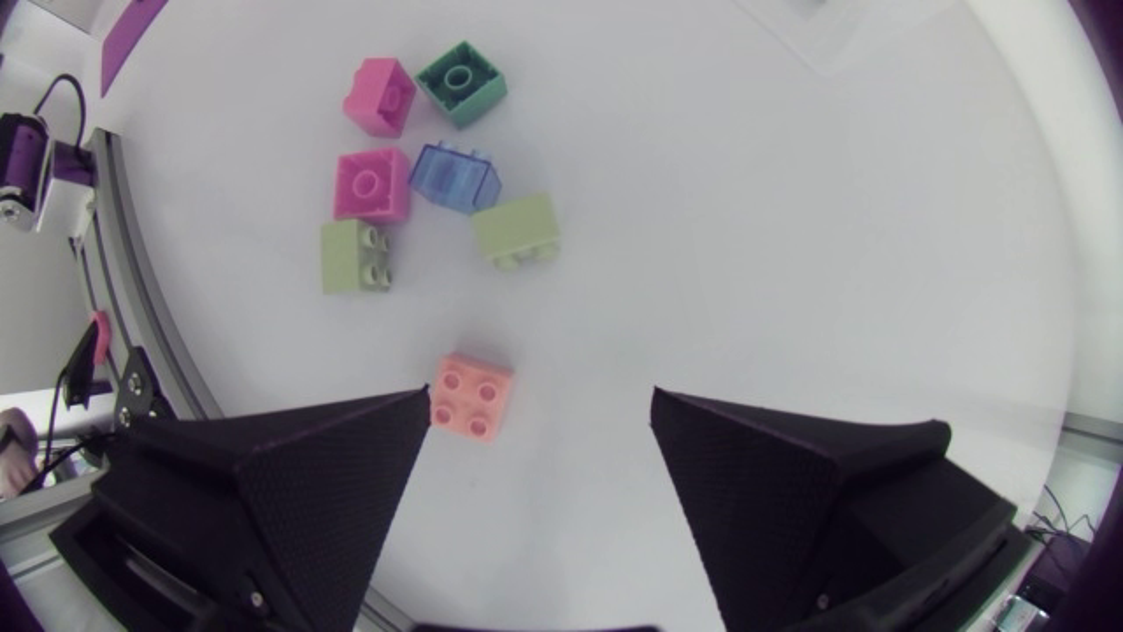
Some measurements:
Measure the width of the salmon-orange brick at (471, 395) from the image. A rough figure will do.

32 millimetres

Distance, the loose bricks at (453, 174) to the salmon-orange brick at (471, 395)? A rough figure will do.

92 millimetres

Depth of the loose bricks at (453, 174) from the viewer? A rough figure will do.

154 millimetres

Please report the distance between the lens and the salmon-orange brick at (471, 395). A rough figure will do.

163 millimetres

